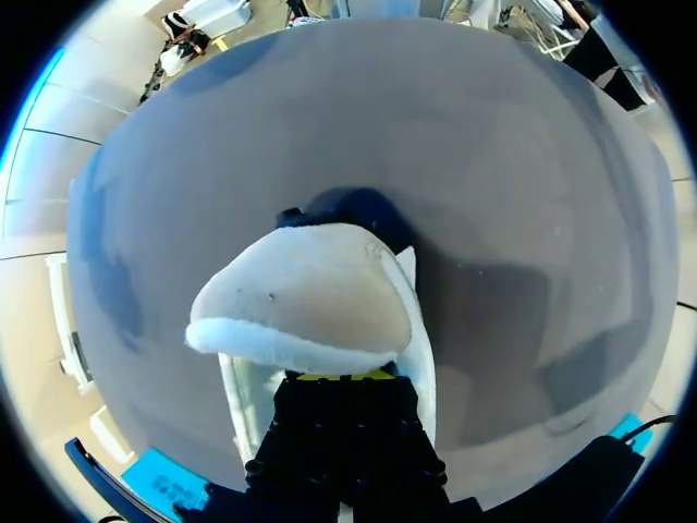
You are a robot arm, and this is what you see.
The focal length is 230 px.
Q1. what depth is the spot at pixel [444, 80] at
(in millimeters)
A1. 131 millimeters.

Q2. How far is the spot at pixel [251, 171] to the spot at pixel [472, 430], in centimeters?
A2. 29.8 centimeters.

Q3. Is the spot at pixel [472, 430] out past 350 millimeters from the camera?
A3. Nope.

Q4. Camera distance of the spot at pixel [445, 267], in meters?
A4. 0.145 meters.

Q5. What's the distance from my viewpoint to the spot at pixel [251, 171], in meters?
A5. 0.157 meters.

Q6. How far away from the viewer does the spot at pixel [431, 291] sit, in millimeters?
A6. 148 millimeters.

